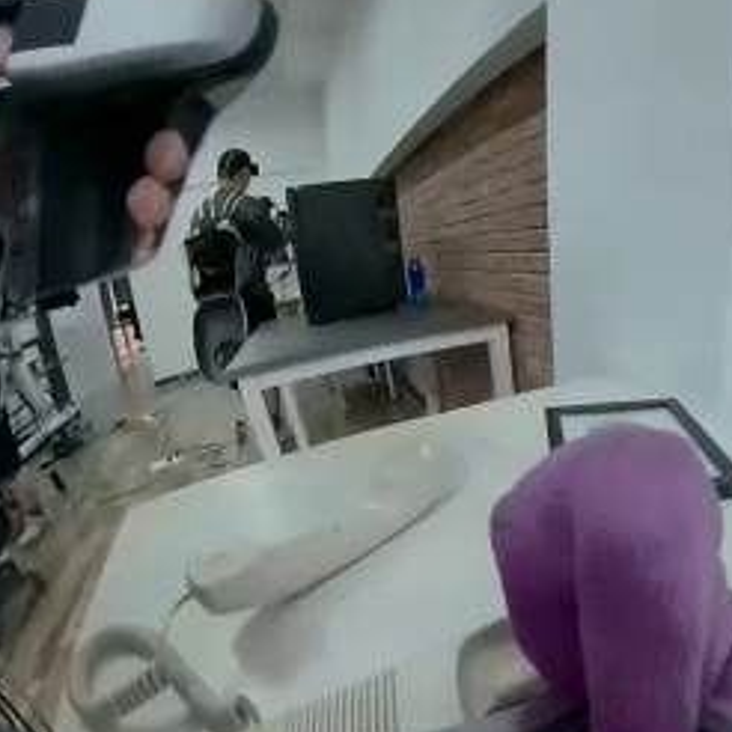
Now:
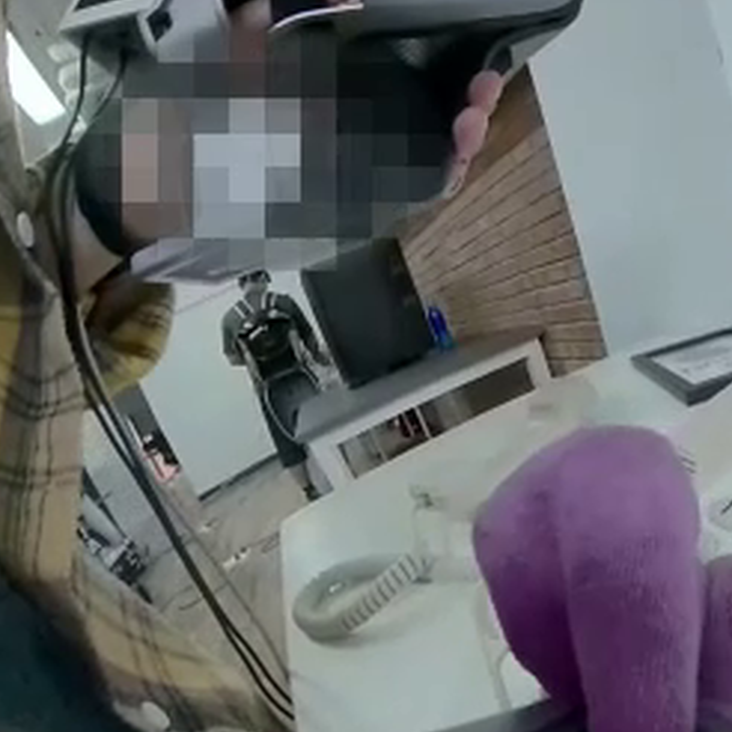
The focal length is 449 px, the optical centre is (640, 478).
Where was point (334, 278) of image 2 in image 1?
[318, 202]
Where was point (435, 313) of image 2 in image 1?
[416, 267]
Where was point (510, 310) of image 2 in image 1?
[488, 286]
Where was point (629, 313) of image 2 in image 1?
[581, 339]
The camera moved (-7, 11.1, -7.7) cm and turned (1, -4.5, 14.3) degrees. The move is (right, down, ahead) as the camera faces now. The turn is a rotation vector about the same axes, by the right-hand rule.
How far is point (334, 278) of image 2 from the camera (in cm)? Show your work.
Same point in image 1: (318, 202)
Lens distortion: too large to triangulate
Depth by eye ≈ 138.1 cm
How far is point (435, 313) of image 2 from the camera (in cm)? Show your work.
Same point in image 1: (416, 267)
Lens distortion: too large to triangulate
Depth by eye ≈ 172.0 cm
